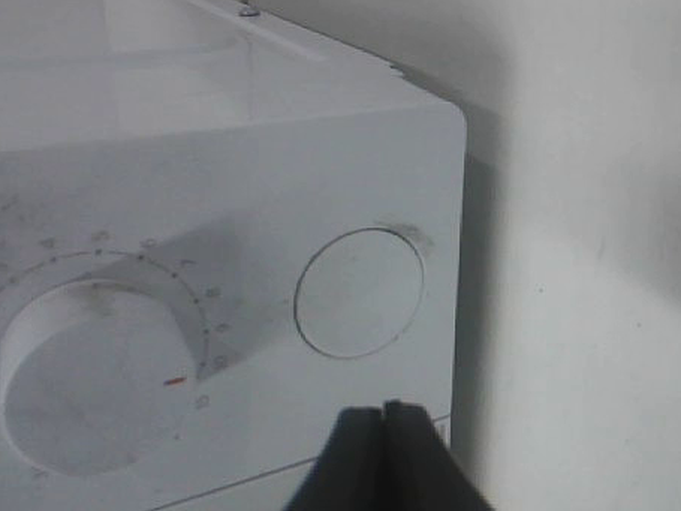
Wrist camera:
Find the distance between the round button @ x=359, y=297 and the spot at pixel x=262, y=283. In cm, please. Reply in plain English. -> It's about 2.7 centimeters.
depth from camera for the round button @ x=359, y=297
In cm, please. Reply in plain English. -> It's 18.8 centimeters away.
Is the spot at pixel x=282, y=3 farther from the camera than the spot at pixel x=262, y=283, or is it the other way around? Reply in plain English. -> The spot at pixel x=282, y=3.
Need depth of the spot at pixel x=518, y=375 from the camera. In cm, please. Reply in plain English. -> The spot at pixel x=518, y=375 sits about 21.0 centimeters away.
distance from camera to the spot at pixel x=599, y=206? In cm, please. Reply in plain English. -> 16.7 centimeters, roughly.
